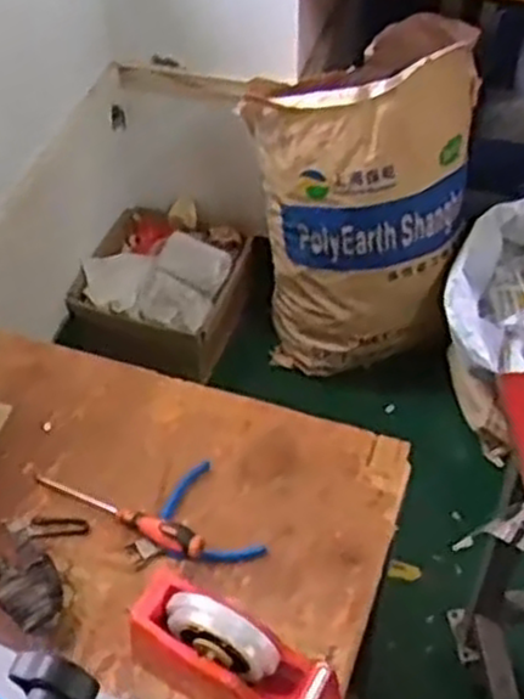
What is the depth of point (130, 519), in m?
0.985
